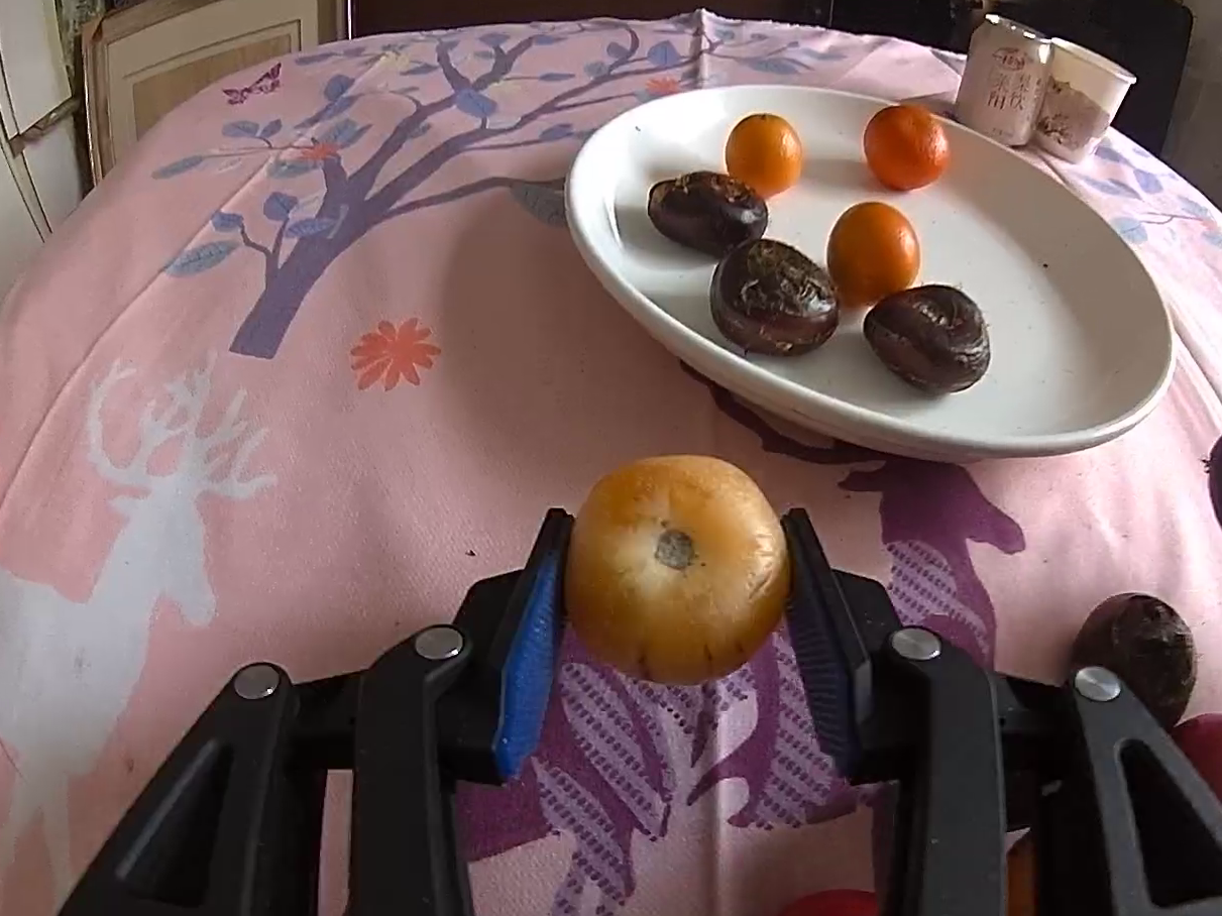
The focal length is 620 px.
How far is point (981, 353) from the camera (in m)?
0.180
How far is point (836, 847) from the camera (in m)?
0.104
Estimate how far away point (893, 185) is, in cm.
29.2
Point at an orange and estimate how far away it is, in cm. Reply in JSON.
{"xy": [904, 140], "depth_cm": 27.5}
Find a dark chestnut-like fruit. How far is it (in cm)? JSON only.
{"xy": [775, 300], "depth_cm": 18.7}
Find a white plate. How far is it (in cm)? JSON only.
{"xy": [1073, 309], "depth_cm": 23.7}
